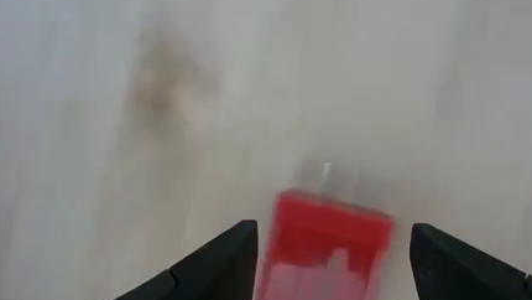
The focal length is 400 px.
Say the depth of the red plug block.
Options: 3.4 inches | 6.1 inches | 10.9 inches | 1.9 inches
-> 6.1 inches
